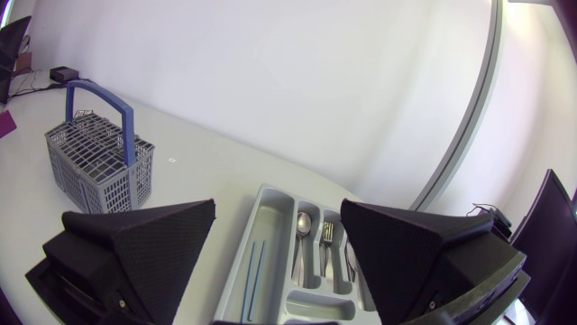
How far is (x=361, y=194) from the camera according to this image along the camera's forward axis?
0.831 m

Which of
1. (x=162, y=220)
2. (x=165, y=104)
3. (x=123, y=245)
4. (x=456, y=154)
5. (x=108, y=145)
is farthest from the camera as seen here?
(x=165, y=104)

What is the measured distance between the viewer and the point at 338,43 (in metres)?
0.608

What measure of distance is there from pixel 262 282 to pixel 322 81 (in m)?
0.616

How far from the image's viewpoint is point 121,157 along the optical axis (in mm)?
251

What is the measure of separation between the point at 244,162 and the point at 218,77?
323 mm

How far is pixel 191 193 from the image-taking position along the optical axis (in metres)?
0.426

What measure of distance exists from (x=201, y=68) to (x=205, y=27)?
0.513 feet

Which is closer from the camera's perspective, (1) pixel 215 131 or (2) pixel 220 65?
(2) pixel 220 65

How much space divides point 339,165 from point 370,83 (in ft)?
1.103

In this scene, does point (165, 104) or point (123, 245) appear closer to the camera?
point (123, 245)

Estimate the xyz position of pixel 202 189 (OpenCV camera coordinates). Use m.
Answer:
(-0.185, 0.087, 0.457)

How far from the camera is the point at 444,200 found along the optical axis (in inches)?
31.60

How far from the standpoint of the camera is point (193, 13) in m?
0.586

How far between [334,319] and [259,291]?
13.9 cm

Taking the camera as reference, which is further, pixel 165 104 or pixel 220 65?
pixel 165 104

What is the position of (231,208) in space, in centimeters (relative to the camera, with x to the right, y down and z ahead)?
(-11.0, 12.6, 44.2)

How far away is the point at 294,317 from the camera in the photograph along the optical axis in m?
0.221

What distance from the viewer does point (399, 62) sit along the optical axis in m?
0.607

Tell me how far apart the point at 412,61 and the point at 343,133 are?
397 millimetres

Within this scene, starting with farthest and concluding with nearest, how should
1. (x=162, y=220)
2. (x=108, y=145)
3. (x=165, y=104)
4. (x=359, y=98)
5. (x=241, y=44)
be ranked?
(x=165, y=104), (x=359, y=98), (x=241, y=44), (x=108, y=145), (x=162, y=220)

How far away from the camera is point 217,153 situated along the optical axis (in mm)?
620

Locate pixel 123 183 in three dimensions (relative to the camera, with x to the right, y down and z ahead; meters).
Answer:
(-0.227, 0.046, 0.233)
